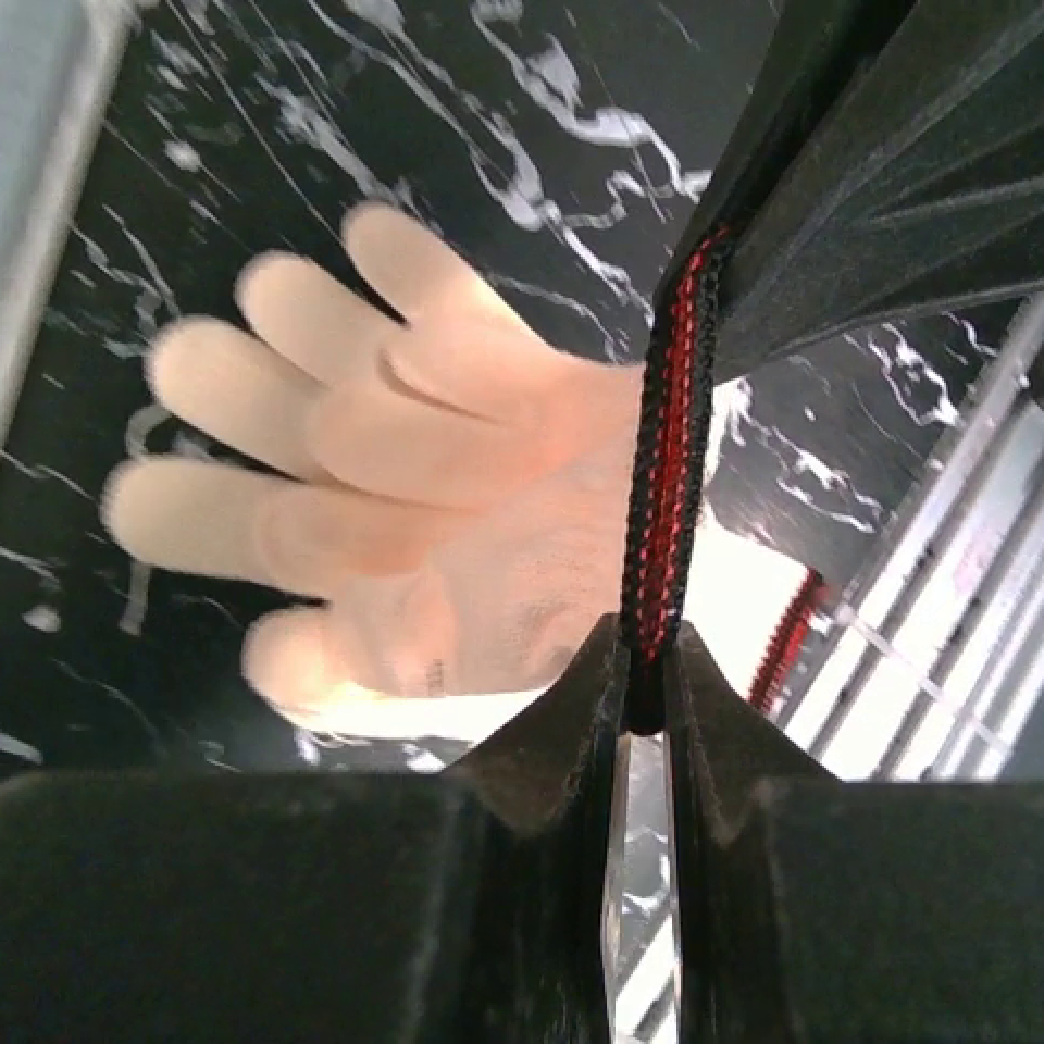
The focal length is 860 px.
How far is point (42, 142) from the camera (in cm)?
16.4
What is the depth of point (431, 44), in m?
0.277
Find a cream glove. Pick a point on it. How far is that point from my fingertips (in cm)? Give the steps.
Where the fingertips would meet: at (646, 636), depth: about 14.9 cm
Cream glove: at (453, 455), depth: about 25.1 cm
Forward = object depth - fingertip depth = 25.1 - 14.9 = 10.2 cm
Right of the fingertips: about -5.7 cm
Down from the fingertips: about -4.0 cm
Total distance = sqrt(forward^2 + right^2 + down^2) = sqrt(10.2^2 + (-5.7)^2 + (-4.0)^2) = 12.4 cm
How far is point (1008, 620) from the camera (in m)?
0.346
